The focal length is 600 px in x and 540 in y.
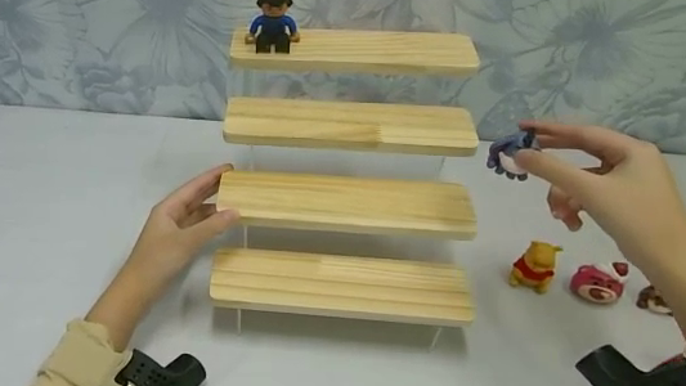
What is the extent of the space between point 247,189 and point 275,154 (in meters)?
0.16

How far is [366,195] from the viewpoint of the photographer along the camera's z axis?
50.2cm

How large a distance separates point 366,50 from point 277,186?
5.65 inches

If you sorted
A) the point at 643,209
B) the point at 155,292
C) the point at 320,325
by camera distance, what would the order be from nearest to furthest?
the point at 643,209 → the point at 155,292 → the point at 320,325

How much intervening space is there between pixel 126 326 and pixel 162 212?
10.2cm

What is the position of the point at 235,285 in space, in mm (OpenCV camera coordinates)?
(-83, 80, 472)

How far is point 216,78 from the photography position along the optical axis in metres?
0.67

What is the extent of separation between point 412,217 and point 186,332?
21.1cm

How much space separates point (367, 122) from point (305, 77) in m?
0.20

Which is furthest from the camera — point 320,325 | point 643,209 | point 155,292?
point 320,325

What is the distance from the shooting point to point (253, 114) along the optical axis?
0.50 meters

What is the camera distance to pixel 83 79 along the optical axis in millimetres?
656

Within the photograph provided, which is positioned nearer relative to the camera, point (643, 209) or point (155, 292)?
point (643, 209)

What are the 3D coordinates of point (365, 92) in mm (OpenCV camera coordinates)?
(25, -125, 683)

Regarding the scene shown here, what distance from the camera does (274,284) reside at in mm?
478

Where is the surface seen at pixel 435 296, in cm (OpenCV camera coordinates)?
(6.7, 8.6, 49.6)

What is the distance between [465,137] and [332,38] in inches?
5.44

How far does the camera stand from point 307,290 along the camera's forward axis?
1.579ft

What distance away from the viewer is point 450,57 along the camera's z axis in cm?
50.2

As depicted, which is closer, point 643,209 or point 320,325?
point 643,209

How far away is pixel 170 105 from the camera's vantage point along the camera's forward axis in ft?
2.28

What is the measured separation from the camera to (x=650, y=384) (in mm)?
408
